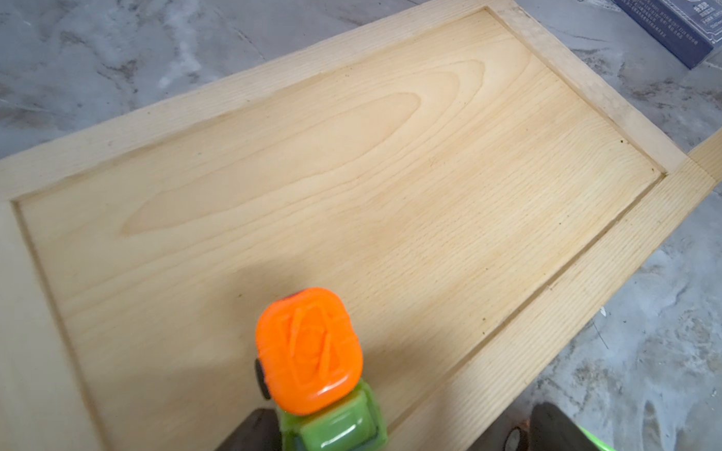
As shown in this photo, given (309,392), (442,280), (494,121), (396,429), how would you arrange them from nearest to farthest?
(309,392) < (396,429) < (442,280) < (494,121)

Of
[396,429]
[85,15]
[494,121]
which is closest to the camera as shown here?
[396,429]

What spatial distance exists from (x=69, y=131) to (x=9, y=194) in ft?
0.155

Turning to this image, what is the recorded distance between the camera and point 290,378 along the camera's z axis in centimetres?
8.9

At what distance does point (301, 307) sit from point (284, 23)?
0.194m

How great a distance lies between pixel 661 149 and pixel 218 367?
0.234 metres

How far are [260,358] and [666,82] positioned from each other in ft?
1.021

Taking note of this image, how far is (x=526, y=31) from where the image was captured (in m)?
0.208

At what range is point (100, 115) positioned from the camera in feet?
0.631

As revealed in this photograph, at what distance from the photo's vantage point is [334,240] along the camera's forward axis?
149 mm

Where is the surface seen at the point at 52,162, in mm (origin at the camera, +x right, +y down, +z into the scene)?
(-124, -24, 160)

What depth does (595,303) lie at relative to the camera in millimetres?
137

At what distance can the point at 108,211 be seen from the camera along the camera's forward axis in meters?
0.151

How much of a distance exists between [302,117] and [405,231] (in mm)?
75

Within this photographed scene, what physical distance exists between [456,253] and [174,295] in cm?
11.1

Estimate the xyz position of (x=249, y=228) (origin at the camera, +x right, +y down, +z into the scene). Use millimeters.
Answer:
(-44, 1, 150)

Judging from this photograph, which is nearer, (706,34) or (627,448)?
(627,448)

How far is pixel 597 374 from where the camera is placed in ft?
0.484

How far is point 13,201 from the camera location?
152 mm

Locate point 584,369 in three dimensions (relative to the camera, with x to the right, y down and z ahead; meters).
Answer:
(0.104, 0.062, 0.148)

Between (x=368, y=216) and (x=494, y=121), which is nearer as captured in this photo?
(x=368, y=216)

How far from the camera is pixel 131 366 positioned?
0.127 m

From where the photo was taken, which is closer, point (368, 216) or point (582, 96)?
point (368, 216)
